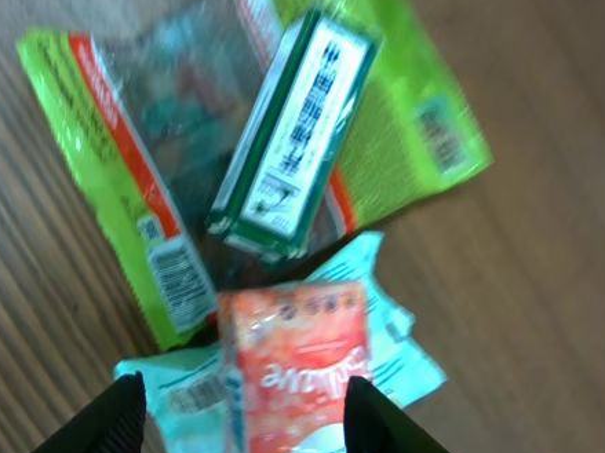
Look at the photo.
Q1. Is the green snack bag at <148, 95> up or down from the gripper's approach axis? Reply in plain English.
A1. In gripper coordinates, pointing straight at the green snack bag at <148, 95> requires the gripper to move up.

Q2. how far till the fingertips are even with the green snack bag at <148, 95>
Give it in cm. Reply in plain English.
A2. Measured along the approach axis, the fingertips are short of the green snack bag at <148, 95> by 10.8 centimeters.

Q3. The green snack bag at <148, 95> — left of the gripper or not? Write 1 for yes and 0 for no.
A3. 1

